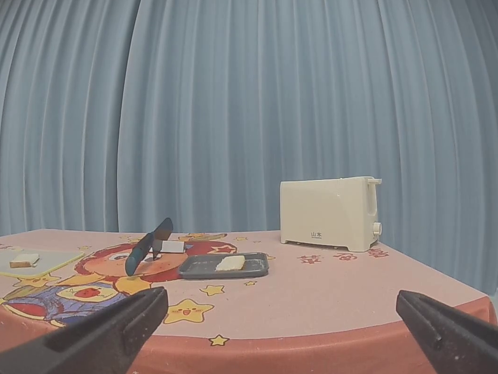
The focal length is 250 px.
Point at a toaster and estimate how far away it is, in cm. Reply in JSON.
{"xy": [335, 211], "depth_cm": 52.6}
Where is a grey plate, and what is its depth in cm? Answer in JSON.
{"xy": [197, 267], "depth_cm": 40.7}
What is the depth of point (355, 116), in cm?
134.2
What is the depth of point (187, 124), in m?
1.268
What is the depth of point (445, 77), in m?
1.381
